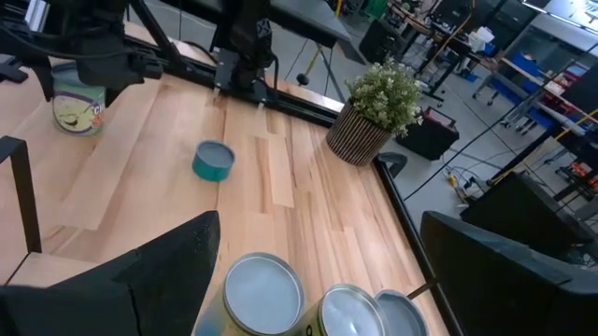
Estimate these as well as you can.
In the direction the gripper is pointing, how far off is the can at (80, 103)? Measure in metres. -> 0.32 m
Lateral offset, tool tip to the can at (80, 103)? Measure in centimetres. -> left by 31 cm
